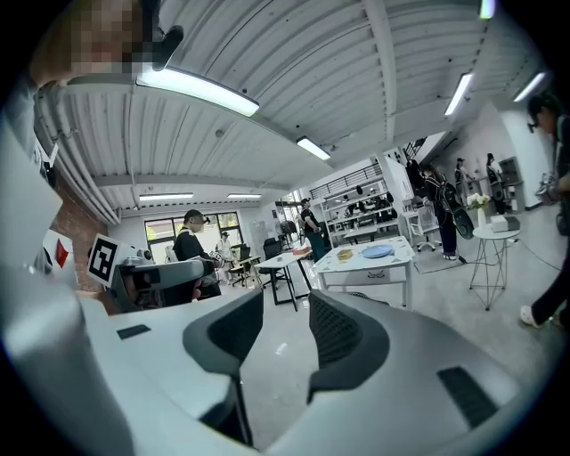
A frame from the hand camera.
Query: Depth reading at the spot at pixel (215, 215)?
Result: 4.56 m
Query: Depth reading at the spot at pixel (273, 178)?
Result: 4.11 m
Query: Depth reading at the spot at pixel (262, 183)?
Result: 4.23 m
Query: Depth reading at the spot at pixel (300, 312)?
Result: 1.68 m
